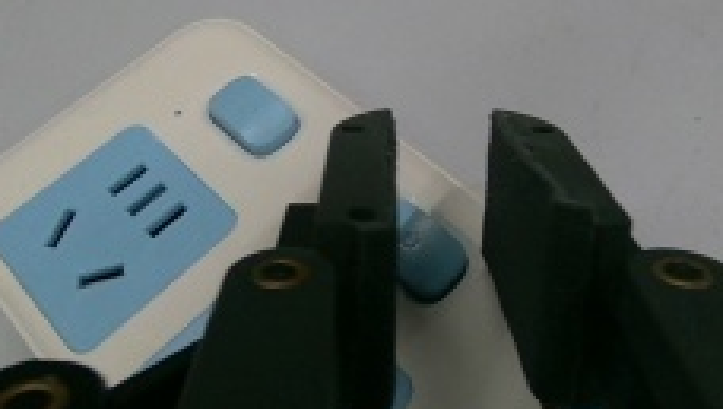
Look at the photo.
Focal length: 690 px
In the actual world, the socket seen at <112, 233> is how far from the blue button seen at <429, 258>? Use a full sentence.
The distance separating the socket seen at <112, 233> and the blue button seen at <429, 258> is roughly 59 millimeters.
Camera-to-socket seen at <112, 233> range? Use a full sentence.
The socket seen at <112, 233> is at a depth of 124 millimeters.
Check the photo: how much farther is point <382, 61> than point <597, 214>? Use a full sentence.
With point <597, 214> set to zero depth, point <382, 61> sits at 93 millimeters.
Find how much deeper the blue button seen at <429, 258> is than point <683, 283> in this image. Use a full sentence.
Along the optical axis, the blue button seen at <429, 258> is offset behind point <683, 283> by 28 millimeters.
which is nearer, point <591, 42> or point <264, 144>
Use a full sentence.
Of point <591, 42> and point <264, 144>, the one in front from the camera's view is point <264, 144>.
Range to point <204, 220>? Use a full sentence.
The range from the camera to point <204, 220> is 123 millimeters.
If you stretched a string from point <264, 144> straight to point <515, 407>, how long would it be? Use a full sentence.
The straight-line distance between point <264, 144> and point <515, 407> is 63 millimeters.
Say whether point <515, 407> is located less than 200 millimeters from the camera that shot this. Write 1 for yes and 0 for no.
1
